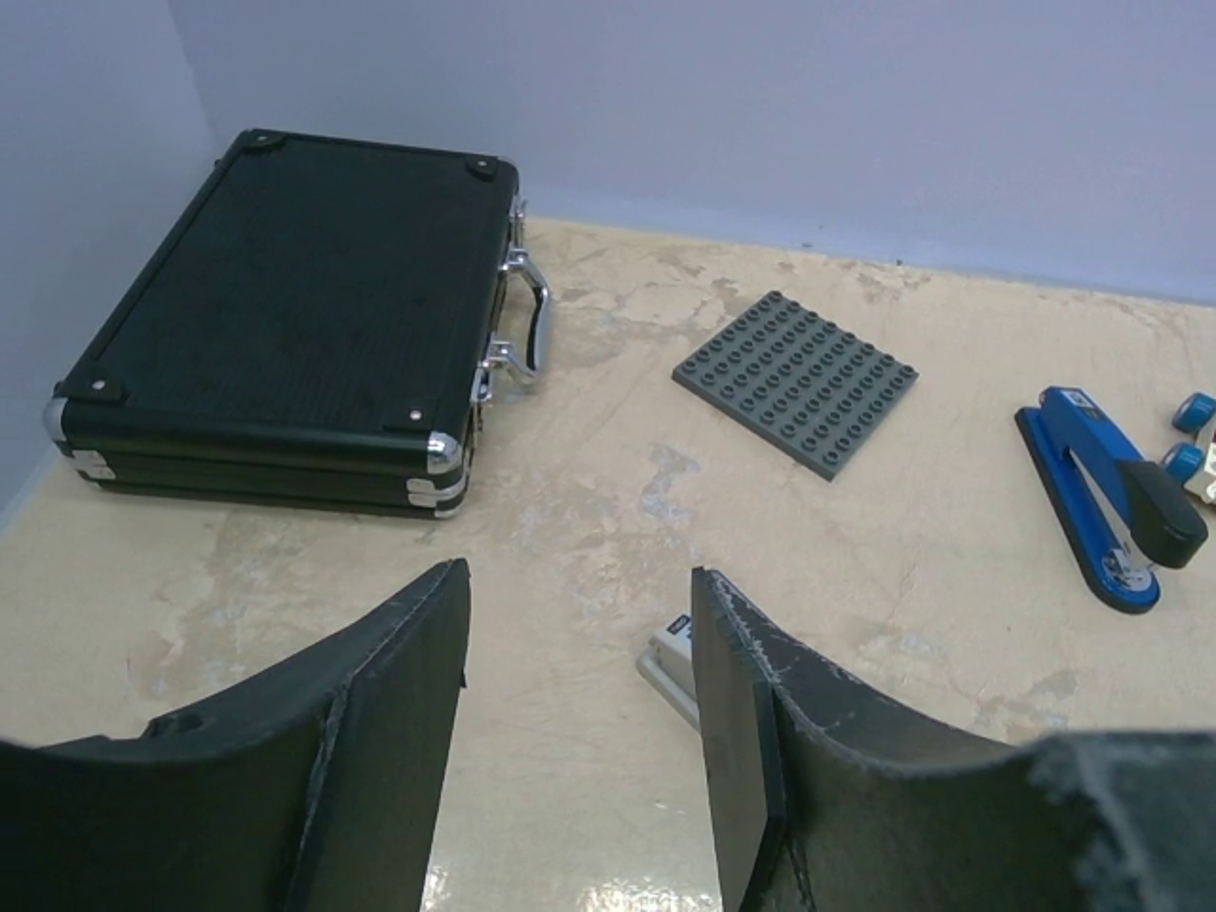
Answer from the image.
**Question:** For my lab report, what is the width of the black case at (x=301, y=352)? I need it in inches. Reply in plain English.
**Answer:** The width across the black case at (x=301, y=352) works out to 9.4in.

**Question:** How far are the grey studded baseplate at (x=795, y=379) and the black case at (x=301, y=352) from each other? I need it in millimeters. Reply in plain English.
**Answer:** The distance separating the grey studded baseplate at (x=795, y=379) and the black case at (x=301, y=352) is roughly 313mm.

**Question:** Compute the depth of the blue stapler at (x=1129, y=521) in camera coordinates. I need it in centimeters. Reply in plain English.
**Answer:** In camera coordinates, the blue stapler at (x=1129, y=521) has a depth of 41.4cm.

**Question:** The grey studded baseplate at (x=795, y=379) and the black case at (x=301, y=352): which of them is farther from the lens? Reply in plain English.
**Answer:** Comparing the black case at (x=301, y=352) and the grey studded baseplate at (x=795, y=379), the more distant object is the grey studded baseplate.

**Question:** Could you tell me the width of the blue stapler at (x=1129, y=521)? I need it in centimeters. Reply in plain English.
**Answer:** To fit around the blue stapler at (x=1129, y=521), the fingers should spread 5.9cm.

